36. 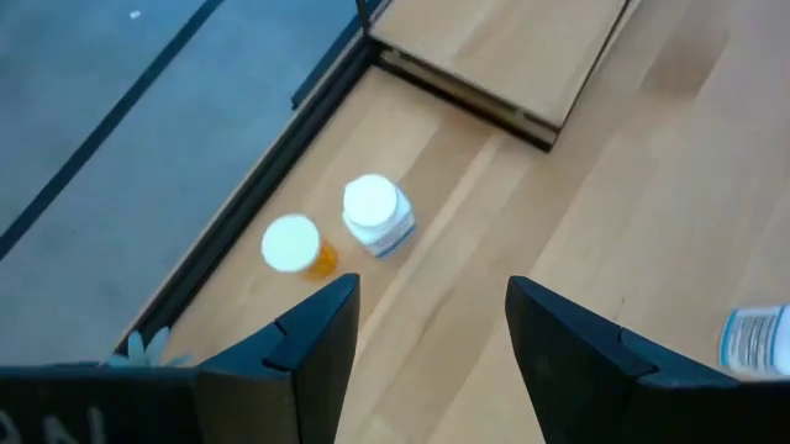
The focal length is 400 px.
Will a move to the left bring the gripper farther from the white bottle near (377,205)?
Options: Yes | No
No
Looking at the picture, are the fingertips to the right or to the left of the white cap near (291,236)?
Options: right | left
right
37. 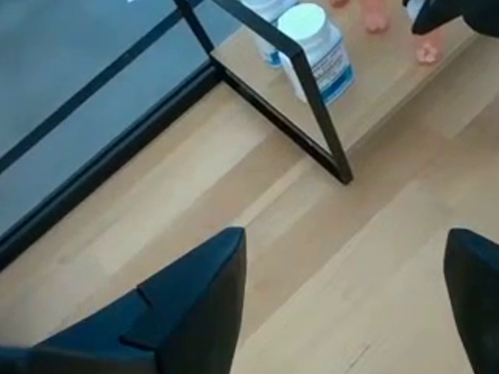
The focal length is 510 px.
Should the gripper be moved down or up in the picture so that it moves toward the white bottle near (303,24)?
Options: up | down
up
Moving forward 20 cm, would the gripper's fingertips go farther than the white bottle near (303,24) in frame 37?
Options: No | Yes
No
